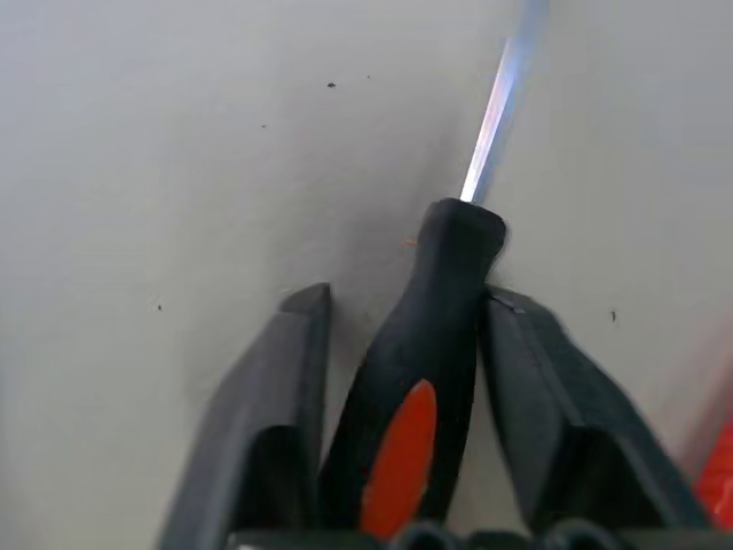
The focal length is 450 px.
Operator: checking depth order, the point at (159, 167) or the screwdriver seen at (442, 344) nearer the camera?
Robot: the screwdriver seen at (442, 344)
